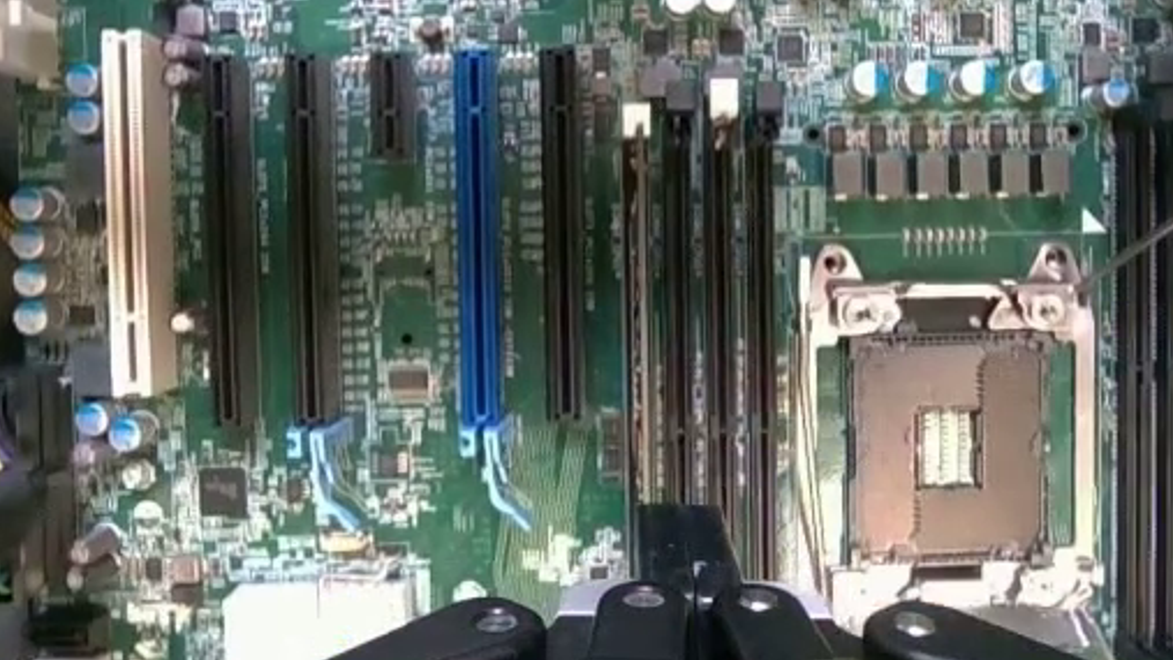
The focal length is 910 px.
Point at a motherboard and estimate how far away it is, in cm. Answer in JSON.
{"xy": [468, 223], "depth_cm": 21.8}
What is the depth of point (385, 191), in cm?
22.7
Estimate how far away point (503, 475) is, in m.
0.22
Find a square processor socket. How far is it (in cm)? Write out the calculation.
Position in the image: (947, 413)
Opposite edges: (948, 343), (948, 561)
Apparent size = 561 − 343 = 218 px
Real size ≈ 5.5 cm
Depth = focal length × real size / apparent size = 910 × 5.5 / 218 = 23.0 cm
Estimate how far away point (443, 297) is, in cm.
22.8
